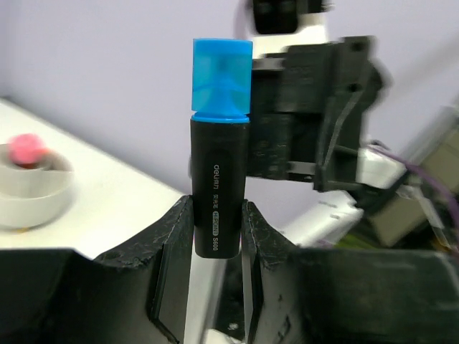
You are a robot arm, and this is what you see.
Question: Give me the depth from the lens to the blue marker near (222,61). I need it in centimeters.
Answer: 11.8 centimeters

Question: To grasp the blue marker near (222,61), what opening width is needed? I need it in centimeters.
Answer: 2.5 centimeters

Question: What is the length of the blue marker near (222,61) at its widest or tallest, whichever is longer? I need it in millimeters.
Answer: 106 millimeters

